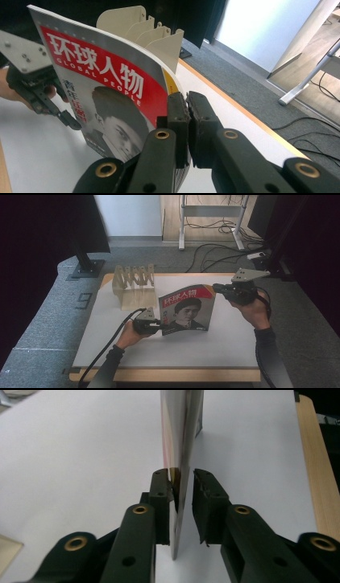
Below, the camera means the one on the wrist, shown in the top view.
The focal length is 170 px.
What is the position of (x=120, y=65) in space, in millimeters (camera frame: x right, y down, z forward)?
(-42, -27, 151)

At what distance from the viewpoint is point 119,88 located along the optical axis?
0.172 m

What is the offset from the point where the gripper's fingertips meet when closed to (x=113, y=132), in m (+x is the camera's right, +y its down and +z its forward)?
(-0.085, 0.043, 0.125)

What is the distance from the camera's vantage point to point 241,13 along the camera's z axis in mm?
1637

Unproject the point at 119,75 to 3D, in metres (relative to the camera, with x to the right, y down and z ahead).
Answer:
(-0.047, -0.019, 0.161)

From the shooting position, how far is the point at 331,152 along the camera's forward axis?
1231 millimetres

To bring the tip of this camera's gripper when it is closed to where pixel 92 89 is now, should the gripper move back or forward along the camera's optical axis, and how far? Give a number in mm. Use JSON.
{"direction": "forward", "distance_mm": 83}

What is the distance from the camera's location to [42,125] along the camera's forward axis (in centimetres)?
38.3

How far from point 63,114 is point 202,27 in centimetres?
131.4

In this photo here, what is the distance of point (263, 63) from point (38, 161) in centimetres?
184.5

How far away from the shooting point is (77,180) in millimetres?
315

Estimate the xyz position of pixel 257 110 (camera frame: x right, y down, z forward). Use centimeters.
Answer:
(71.6, 11.7, 142.4)

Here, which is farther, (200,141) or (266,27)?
(266,27)

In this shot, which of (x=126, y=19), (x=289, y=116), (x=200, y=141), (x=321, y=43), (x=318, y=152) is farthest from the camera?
(x=321, y=43)

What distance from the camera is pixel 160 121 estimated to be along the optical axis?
87 millimetres

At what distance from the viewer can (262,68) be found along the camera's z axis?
1713 millimetres

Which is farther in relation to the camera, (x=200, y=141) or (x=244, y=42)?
(x=244, y=42)

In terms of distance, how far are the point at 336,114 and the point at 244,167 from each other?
6.669 ft

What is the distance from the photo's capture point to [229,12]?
172.2 cm

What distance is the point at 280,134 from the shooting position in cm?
128.0

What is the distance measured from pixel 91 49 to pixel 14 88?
0.641 feet

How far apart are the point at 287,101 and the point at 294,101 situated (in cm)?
13.3

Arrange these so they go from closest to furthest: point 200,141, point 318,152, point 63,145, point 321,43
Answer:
point 200,141 < point 63,145 < point 318,152 < point 321,43

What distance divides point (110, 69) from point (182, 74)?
423 millimetres

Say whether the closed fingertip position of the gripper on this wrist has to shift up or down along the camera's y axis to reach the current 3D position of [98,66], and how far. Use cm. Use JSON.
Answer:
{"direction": "up", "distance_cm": 3.5}

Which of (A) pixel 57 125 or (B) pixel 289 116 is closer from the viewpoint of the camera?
(A) pixel 57 125

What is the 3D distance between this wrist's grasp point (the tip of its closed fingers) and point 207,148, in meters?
0.039
